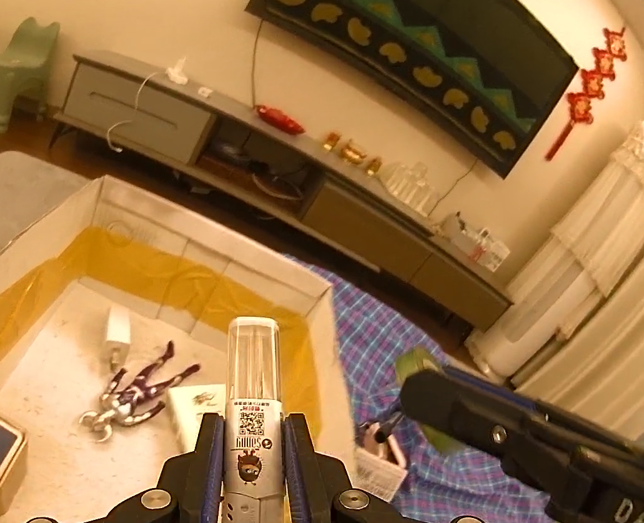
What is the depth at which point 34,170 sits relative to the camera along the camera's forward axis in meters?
0.424

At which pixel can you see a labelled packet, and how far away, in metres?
(373, 470), 0.319 metres

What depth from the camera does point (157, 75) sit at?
1.342 metres

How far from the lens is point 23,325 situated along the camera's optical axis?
21.6 centimetres

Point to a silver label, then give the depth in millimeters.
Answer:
[253,411], 112 millimeters

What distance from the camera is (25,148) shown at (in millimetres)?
1238

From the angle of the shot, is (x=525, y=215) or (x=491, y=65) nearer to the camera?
(x=491, y=65)

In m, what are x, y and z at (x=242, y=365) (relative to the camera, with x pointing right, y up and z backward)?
(-0.026, -0.035, -0.124)

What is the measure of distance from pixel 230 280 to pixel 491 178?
75.41 inches

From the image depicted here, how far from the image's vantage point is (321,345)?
11.79 inches

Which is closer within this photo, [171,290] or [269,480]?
[269,480]

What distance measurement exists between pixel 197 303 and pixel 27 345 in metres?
0.159

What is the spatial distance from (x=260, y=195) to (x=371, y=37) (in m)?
0.849

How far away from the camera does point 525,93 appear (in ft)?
5.116

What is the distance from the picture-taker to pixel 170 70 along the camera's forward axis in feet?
4.663

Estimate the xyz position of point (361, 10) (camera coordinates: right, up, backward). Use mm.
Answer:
(215, 1058, -1374)

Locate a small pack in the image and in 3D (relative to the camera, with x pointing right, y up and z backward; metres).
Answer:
(192, 404), at (-0.097, -0.108, -0.267)

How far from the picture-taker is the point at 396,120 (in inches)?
68.37

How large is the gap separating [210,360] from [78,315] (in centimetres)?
13.3

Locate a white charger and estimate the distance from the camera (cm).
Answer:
(117,326), 27.8 cm

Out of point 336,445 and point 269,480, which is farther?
point 336,445

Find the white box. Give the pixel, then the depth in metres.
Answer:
[306,280], 0.335 metres
